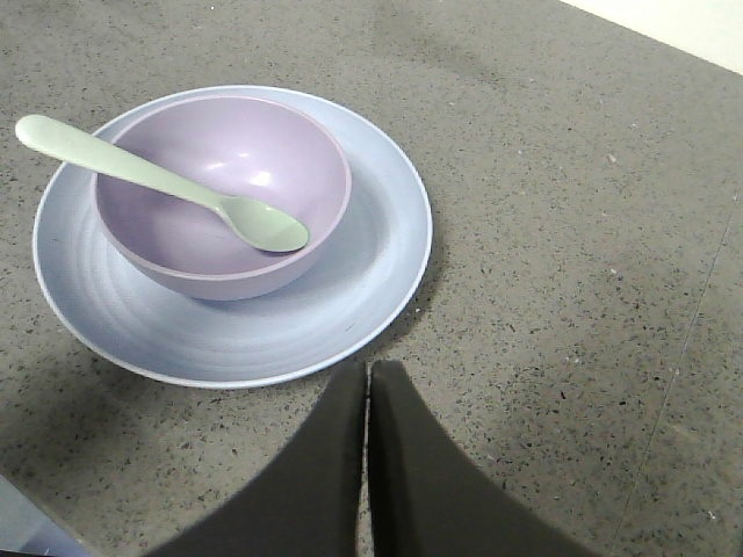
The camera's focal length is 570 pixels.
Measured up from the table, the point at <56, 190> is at 2.6 centimetres.
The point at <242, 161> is 1.6 centimetres above the table.
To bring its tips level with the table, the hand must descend 17.7 centimetres.
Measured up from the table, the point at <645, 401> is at 0.0 centimetres.
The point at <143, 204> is 2.7 centimetres above the table.
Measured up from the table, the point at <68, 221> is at 2.0 centimetres.
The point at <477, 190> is 0.0 centimetres above the table.
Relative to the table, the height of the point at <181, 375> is 1.9 centimetres.
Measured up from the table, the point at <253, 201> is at 2.2 centimetres.
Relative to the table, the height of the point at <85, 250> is 1.7 centimetres.
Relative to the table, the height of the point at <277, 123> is 3.6 centimetres.
